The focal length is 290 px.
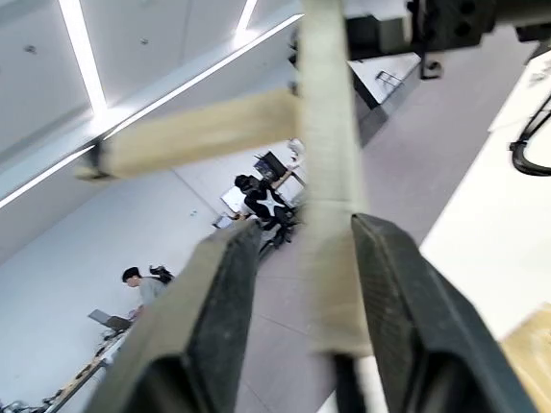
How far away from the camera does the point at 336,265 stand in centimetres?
9.4

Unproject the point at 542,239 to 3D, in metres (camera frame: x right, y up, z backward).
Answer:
(0.391, -0.049, -0.402)

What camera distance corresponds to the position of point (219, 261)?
68 millimetres

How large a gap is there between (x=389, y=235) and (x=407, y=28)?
172 millimetres

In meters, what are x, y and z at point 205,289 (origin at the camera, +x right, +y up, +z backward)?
(-0.015, -0.017, -0.061)

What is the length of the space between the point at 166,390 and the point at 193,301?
1.6cm

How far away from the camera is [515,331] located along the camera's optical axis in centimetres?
31.0

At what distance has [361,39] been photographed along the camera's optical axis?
186 millimetres

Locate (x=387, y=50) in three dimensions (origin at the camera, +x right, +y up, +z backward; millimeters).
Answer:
(72, 100, -186)

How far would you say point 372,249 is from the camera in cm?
7.3

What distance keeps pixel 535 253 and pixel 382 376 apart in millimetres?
477

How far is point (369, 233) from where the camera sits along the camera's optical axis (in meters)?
0.075

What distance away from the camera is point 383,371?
6.9 cm

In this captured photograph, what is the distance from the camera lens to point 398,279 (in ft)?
0.198

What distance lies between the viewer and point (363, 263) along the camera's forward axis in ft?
0.259

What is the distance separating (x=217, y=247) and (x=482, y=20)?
0.194m
